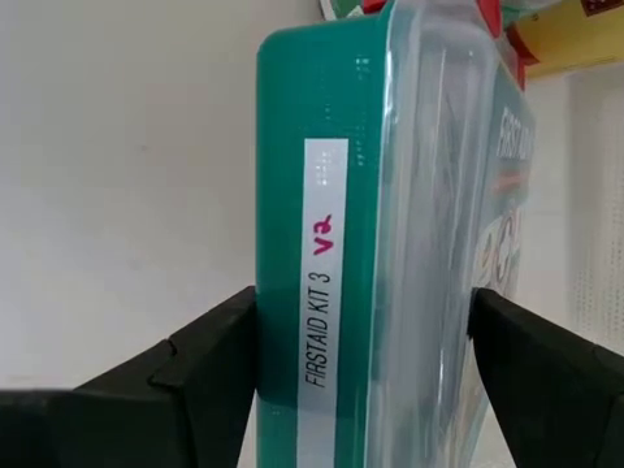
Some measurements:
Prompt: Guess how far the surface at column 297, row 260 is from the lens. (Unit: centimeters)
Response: ~8.3 cm

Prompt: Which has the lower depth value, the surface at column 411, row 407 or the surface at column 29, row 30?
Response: the surface at column 411, row 407

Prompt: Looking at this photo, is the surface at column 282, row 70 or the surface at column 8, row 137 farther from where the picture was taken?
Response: the surface at column 8, row 137

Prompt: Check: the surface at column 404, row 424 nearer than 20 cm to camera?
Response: yes

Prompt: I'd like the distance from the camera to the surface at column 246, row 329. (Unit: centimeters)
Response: ~8.7 cm

